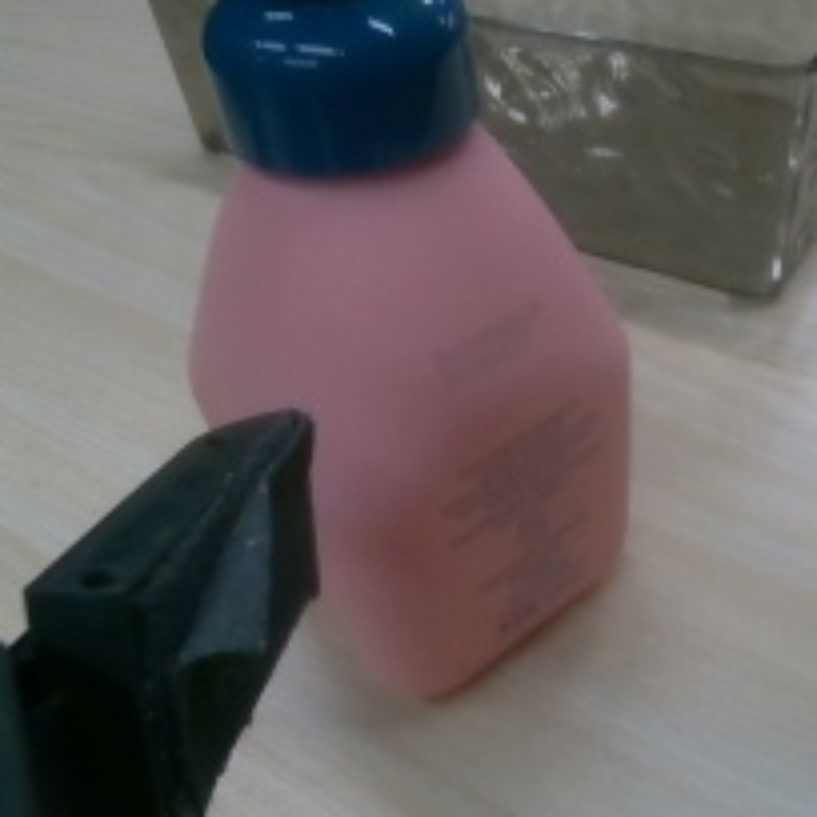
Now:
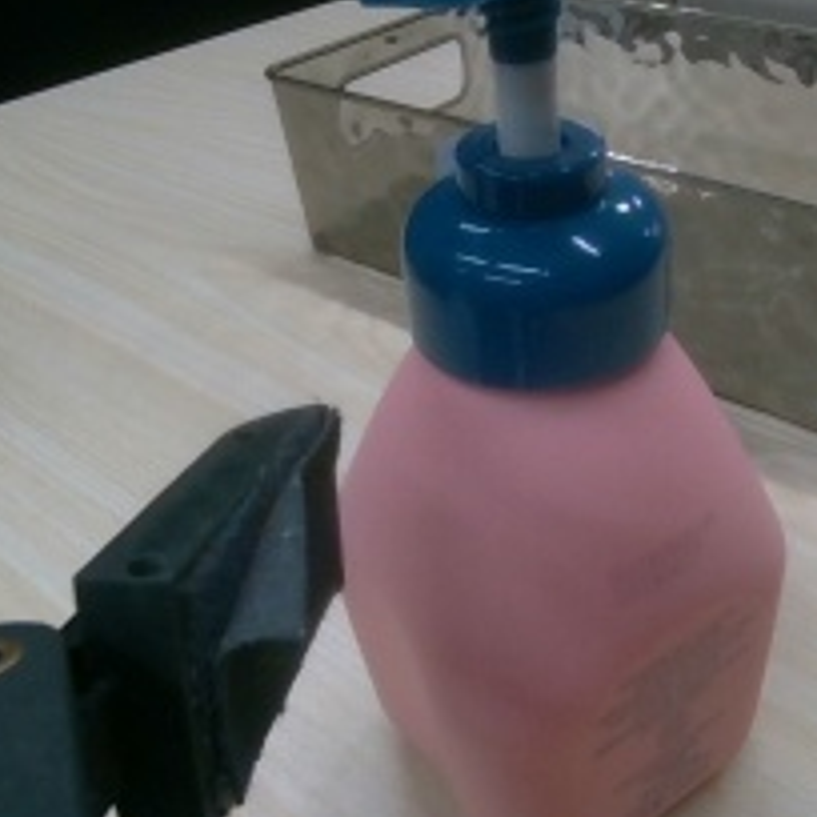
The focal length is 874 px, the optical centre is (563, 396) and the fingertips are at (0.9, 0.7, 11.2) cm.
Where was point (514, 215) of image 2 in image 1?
out of view
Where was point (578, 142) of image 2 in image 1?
out of view
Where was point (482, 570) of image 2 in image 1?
[314, 361]
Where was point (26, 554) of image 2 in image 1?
out of view
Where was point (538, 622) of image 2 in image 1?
[371, 407]
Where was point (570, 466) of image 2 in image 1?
[387, 251]
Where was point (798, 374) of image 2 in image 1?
[675, 228]
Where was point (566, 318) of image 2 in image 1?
[367, 100]
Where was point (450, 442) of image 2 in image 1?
[274, 240]
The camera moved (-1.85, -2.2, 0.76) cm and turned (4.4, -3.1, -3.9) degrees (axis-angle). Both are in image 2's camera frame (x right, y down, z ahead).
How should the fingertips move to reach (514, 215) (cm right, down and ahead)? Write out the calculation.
In image 1: out of view, so can't triangulate
Depth by eye: about 11.1 cm
Right of the camera = (x - centre x) * depth / focal length = (514 - 563) * 11.1 / 874 = -0.6 cm
Down from the camera = (y - centre y) * depth / focal length = (215 - 396) * 11.1 / 874 = -2.3 cm
Offset = (right, down, depth) - fingertips = (-0.6, -2.3, 11.1) - (0.9, 0.7, 11.2) = (-1.5, -3.0, -0.1) cm
Between the fingers? no
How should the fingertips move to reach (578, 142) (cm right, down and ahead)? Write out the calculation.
In image 1: out of view, so can't triangulate
Depth by eye: about 11.3 cm
Right of the camera = (x - centre x) * depth / focal length = (578 - 563) * 11.3 / 874 = 0.2 cm
Down from the camera = (y - centre y) * depth / focal length = (142 - 396) * 11.3 / 874 = -3.3 cm
Offset = (right, down, depth) - fingertips = (0.2, -3.3, 11.3) - (0.9, 0.7, 11.2) = (-0.7, -4.0, 0.1) cm
Between the fingers? no
